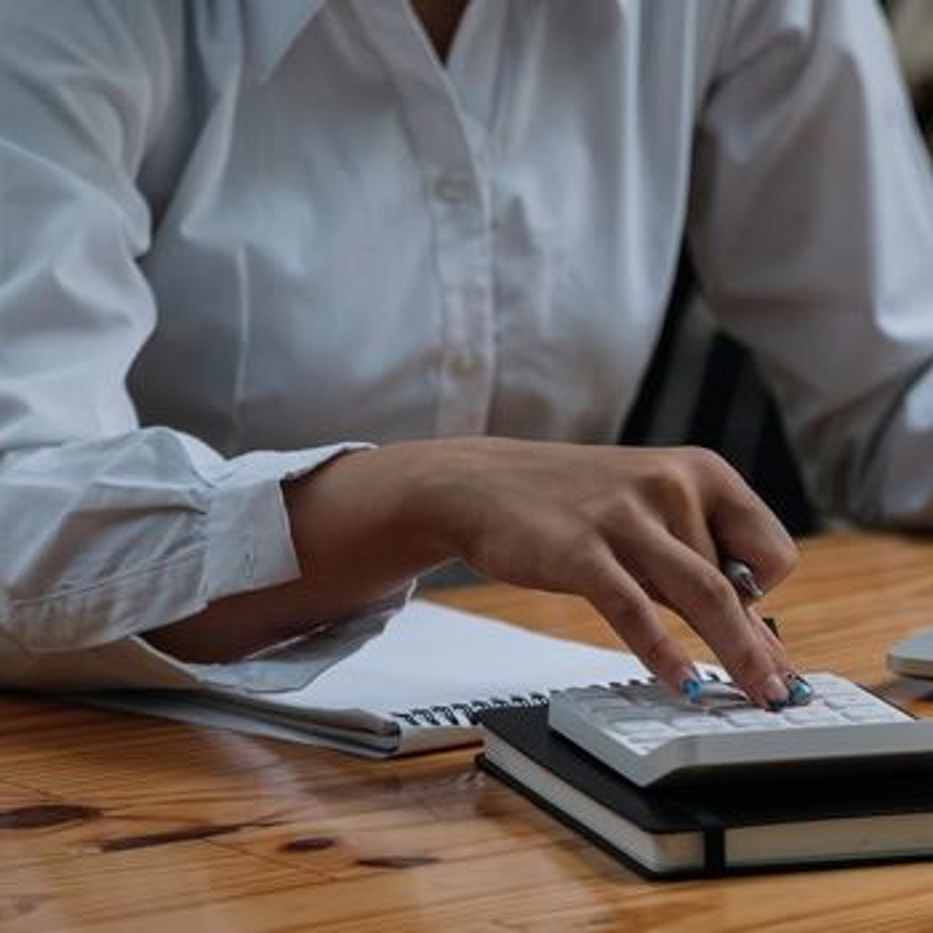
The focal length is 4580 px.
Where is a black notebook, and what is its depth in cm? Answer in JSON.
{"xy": [777, 809], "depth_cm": 144.5}
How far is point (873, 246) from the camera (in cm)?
217.6
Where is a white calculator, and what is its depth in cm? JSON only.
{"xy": [750, 734], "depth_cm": 145.0}
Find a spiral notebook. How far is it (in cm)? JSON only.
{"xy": [401, 686], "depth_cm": 168.0}
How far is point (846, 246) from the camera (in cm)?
218.3
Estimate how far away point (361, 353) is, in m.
1.968
